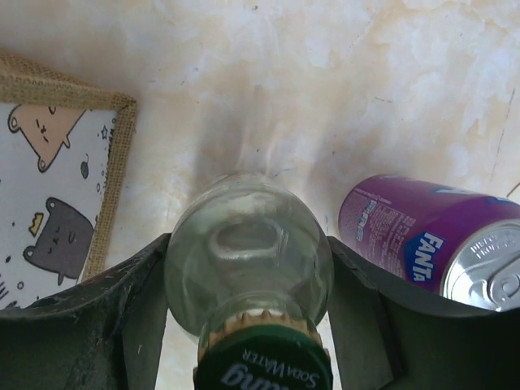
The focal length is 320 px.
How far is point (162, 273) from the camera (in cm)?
11.6
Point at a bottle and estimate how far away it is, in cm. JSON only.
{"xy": [249, 268], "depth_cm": 10.0}
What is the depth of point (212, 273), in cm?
10.2
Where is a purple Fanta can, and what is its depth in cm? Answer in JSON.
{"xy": [447, 239], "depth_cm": 12.4}
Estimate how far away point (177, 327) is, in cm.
23.7
